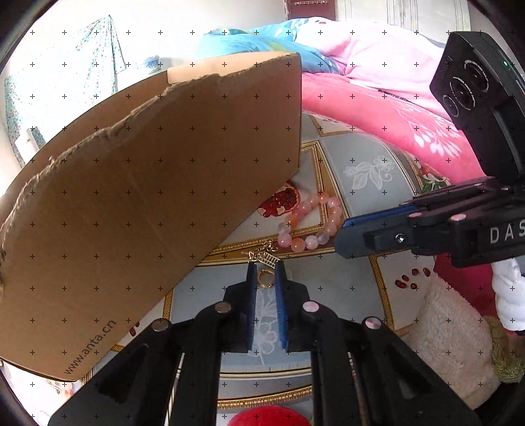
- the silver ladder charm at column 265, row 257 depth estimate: 0.135 m
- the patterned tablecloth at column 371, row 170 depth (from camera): 0.171 m
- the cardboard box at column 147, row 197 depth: 0.079 m
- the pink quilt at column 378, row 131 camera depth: 0.222 m
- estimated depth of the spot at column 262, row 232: 0.149 m
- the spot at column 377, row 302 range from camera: 0.106 m
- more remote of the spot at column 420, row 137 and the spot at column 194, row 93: the spot at column 420, row 137
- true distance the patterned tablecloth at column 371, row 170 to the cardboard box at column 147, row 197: 0.184 m
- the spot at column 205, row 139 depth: 0.089 m
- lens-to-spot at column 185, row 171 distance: 0.090 m
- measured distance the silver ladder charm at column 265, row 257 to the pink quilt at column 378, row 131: 0.230 m
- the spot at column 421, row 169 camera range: 0.156 m
